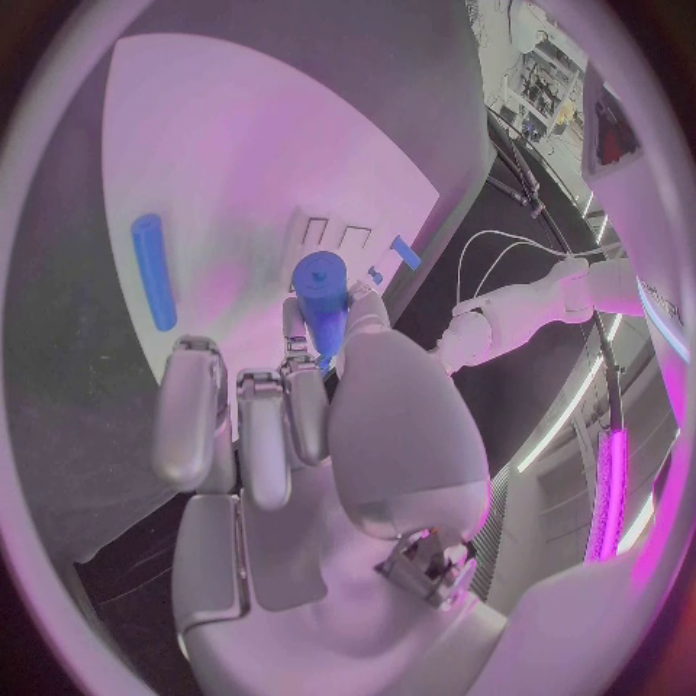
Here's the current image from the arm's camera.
Please report the distance between the lens and pixel 244,311. Round it. Use a full sentence.
The estimated depth of pixel 244,311 from the camera is 15 centimeters.
Okay, pixel 353,271 versus pixel 271,161: which one's closer to the camera? Use a full sentence.
Depth-wise, of pixel 353,271 and pixel 271,161, the nearer is pixel 271,161.
What distance separates pixel 318,138 from the camera? Round it. Use a full sentence.
From where the picture was taken, pixel 318,138 is about 9 centimeters away.
Which is the closer of the two, pixel 231,167 or pixel 492,424? Use a full sentence.
Of pixel 231,167 and pixel 492,424, the lower depth value goes to pixel 231,167.
From the camera, how far is pixel 170,253? Round it. Use a full sentence.
From the lens, pixel 170,253 is about 7 centimeters away.
What's the spatial distance between pixel 318,138 and pixel 231,167? Round it. Use a full sentence.
A string stretched from pixel 318,138 to pixel 231,167 would measure 5 centimeters.
What distance is there between pixel 492,424 and pixel 353,271? Round it. Use a full sentence.
In the real scene, pixel 492,424 and pixel 353,271 are separated by 111 centimeters, point to point.
